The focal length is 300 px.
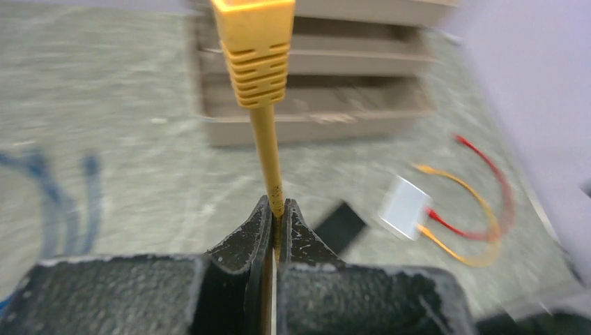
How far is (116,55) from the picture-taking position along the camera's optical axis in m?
0.556

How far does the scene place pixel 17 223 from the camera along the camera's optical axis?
410mm

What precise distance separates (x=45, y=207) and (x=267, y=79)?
508mm

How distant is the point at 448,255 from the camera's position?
1.836ft

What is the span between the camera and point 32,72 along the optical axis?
1.650ft

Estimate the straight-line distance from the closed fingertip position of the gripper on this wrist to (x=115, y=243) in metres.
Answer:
0.388

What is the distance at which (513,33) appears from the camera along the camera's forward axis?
28.93 inches

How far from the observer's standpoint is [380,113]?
1.732 ft

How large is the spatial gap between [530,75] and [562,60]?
0.064 metres

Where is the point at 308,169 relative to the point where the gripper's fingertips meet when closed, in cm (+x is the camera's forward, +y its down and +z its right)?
(40.9, -1.7, 3.1)

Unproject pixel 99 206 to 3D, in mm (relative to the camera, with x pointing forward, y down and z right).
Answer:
(444, 56, -291)

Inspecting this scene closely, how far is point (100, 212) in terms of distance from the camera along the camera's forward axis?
1.449 ft

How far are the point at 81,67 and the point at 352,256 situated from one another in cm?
58.0

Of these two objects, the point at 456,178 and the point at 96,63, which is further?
the point at 456,178

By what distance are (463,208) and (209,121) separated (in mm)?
525

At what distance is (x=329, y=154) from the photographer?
584 mm

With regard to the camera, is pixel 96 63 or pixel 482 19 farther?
pixel 482 19

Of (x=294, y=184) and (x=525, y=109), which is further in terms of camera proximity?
(x=525, y=109)

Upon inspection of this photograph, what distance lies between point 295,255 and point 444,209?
1.978ft

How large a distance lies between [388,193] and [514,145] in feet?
1.352

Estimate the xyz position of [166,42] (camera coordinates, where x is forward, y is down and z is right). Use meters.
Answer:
(0.597, -0.253, -0.256)

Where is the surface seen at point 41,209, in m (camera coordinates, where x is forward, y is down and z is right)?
(0.424, 0.057, -0.361)

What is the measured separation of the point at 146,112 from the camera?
52.5cm

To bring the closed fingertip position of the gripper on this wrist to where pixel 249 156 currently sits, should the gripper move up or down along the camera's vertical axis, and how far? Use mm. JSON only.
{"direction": "up", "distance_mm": 40}

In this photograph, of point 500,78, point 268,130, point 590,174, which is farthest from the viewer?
point 500,78

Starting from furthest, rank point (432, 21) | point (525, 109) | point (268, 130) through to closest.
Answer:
point (525, 109) → point (432, 21) → point (268, 130)

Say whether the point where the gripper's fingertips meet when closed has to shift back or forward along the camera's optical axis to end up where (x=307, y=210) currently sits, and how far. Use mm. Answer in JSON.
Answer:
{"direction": "forward", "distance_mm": 372}
